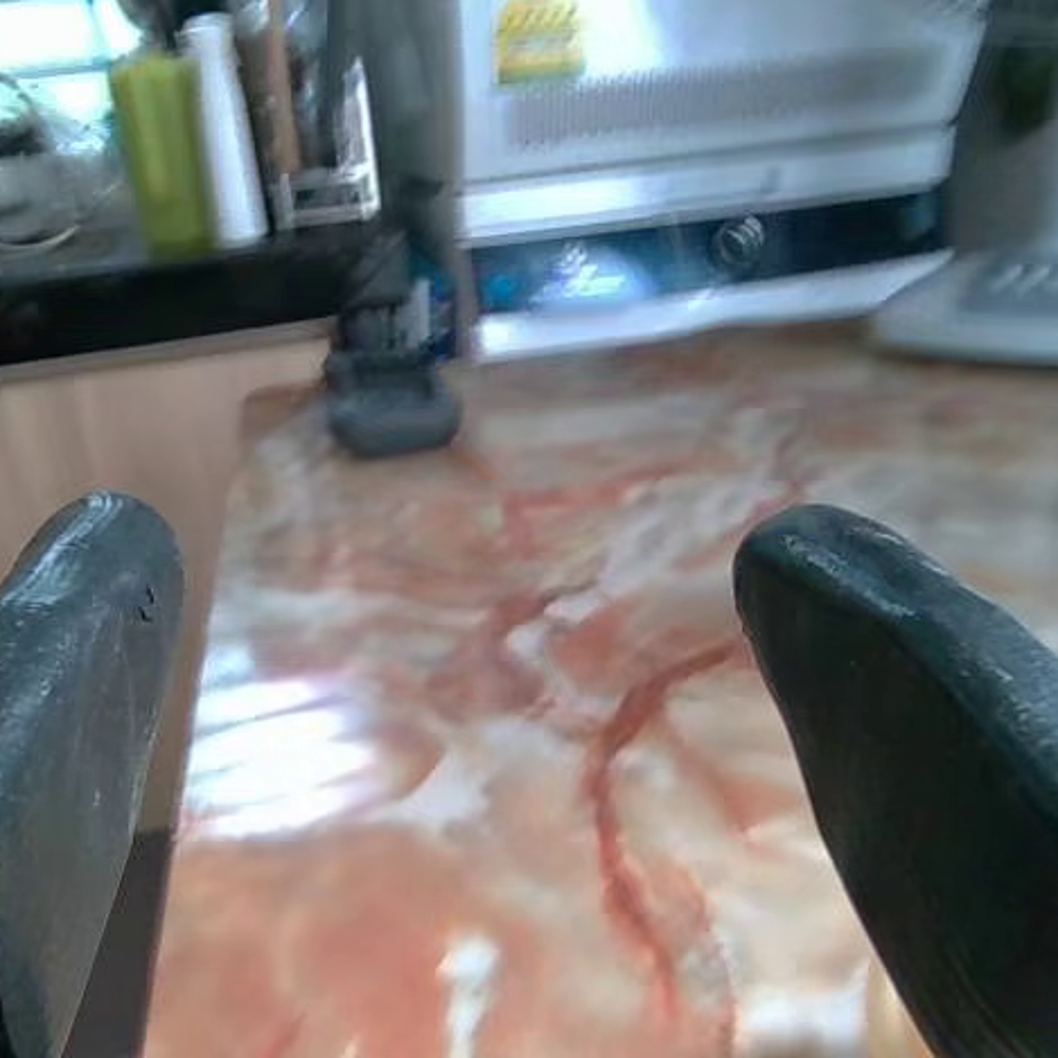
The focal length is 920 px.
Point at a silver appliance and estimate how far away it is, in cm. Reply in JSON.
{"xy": [632, 156], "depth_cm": 84.0}
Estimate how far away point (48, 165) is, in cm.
124.2
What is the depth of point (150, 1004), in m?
0.219
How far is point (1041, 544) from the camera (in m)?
0.396
